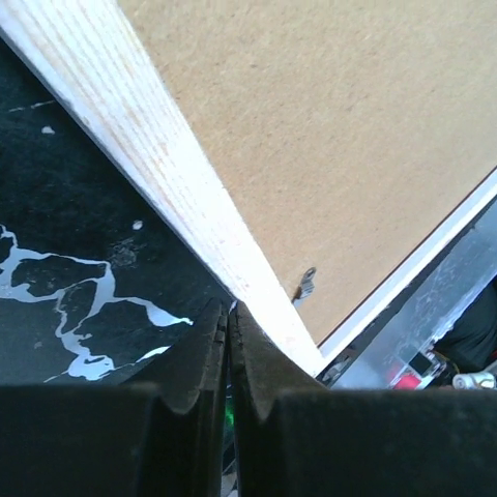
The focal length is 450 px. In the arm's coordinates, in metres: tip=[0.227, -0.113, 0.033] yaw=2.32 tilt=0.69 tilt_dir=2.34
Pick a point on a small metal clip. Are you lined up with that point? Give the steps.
Small metal clip: pixel (308, 287)
Where the gripper would land if it went straight down: (197, 275)
Offset right in the image: about 0.054 m
Offset up in the image: about -0.045 m
Image right, in the arm's axes = (cos(yaw), sin(yaw)) = (cos(2.32), sin(2.32)) = (-0.681, 0.732)
Image up, in the arm's axes = (-sin(yaw), cos(yaw)) = (-0.732, -0.681)
Move = offset right * image right + offset up * image up = 0.054 * (-0.681, 0.732) + (-0.045) * (-0.732, -0.681) = (-0.004, 0.070) m
New position = tip + move = (0.227, -0.113) + (-0.004, 0.070) = (0.223, -0.043) m
Distance to move = sqrt((-0.004)^2 + 0.070^2) = 0.070 m
Lined up (within 0.02 m)? 0.070 >= 0.02, so no
